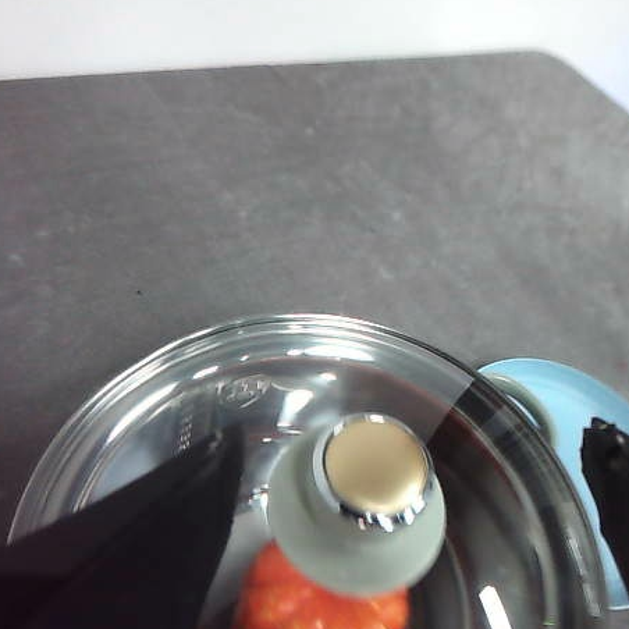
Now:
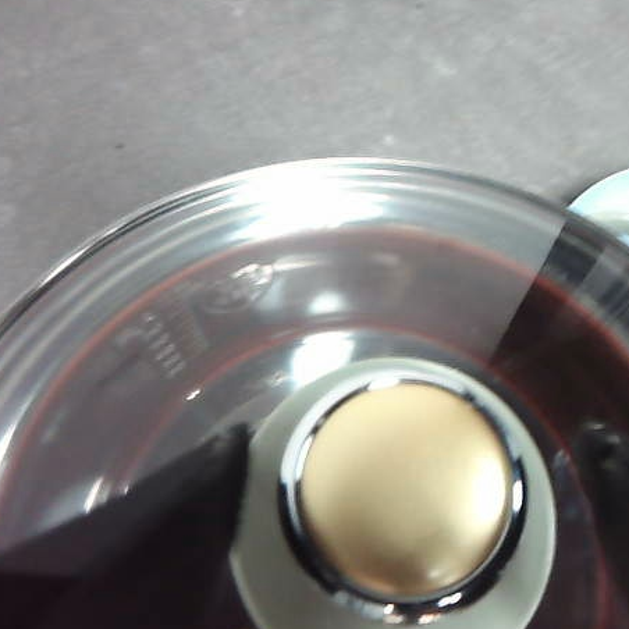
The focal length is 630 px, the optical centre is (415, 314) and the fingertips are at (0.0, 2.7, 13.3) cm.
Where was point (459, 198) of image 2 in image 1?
[403, 351]
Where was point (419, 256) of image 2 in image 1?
[370, 383]
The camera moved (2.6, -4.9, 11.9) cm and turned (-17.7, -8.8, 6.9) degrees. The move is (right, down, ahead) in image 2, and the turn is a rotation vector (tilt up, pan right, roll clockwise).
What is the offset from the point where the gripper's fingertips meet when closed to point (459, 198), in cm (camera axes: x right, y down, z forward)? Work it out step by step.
Same point in image 1: (403, 351)
Lens distortion: small
Without the rotation = (403, 351) rotated by (17.7, 8.8, -6.9) degrees = (495, 148)
Shift in y = 148 − 198 = -50 px
Pixels from centre = 148 − 314 = -166 px
Depth = (focal length × move down − pixels from centre × move ahead) / shift = (630 × (-4.9) − (-166) × 11.9) / (-50) = (-3087 − (-1975.4)) / (-50) = -1111.6 / (-50) = 22.2 cm
Right of the camera = (x − centre x) × depth / focal length = (459 − 415) × 22.2 / 630 = 1.6 cm
Down from the camera = (y − centre y) × depth / focal length = (198 − 314) × 22.2 / 630 = -4.1 cm
Offset = (right, down, depth) − fingertips = (1.6, -4.1, 22.2) − (0.0, 2.7, 13.3) = (1.6, -6.8, 8.9) cm
Would closing now pinch that exact spot? no
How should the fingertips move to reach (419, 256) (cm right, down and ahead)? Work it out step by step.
Same point in image 1: (370, 383)
Lens distortion: small
Without the rotation = (370, 383) rotated by (17.7, 8.8, -6.9) degrees = (464, 186)
Shift in y = 186 − 256 = -70 px
Pixels from centre = 186 − 314 = -128 px
Depth = (focal length × move down − pixels from centre × move ahead) / shift = (630 × (-4.9) − (-128) × 11.9) / (-70) = (-3087 − (-1523.2)) / (-70) = -1563.8 / (-70) = 22.3 cm
Right of the camera = (x − centre x) × depth / focal length = (419 − 415) × 22.3 / 630 = 0.1 cm
Down from the camera = (y − centre y) × depth / focal length = (256 − 314) × 22.3 / 630 = -2.1 cm
Offset = (right, down, depth) − fingertips = (0.1, -2.1, 22.3) − (0.0, 2.7, 13.3) = (0.1, -4.8, 9.0) cm
Would closing now pinch that exact spot? no
